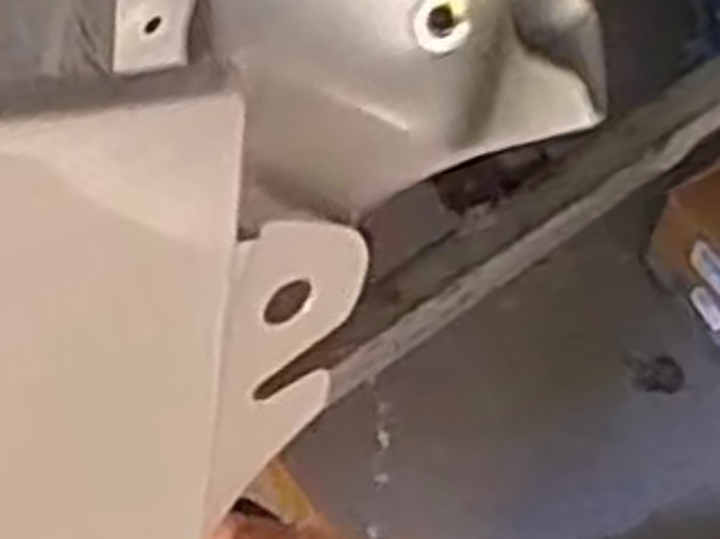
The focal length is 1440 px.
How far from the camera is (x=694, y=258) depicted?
4.117 feet

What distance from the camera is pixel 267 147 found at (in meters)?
0.379

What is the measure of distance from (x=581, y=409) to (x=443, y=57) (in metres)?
0.990

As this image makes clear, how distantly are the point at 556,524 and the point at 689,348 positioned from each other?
212mm

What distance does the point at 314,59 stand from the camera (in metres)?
0.363

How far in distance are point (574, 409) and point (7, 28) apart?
3.429ft

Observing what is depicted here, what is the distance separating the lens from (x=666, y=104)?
116.3 cm

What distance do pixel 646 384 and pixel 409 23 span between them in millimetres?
1016

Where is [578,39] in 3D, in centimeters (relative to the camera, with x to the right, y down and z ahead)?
(5.3, -5.6, 35.7)

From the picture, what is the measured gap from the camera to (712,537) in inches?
50.58

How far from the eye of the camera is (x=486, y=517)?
1275mm

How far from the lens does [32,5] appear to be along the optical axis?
0.332m

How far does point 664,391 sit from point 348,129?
101.1cm

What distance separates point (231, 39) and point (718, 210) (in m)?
0.921

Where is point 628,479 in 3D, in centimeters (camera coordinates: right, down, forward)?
(24.3, 19.0, 130.4)

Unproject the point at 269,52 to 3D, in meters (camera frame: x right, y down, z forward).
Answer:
(-0.023, -0.054, 0.362)

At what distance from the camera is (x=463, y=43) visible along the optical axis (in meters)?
0.364

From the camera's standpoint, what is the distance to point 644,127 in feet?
3.802
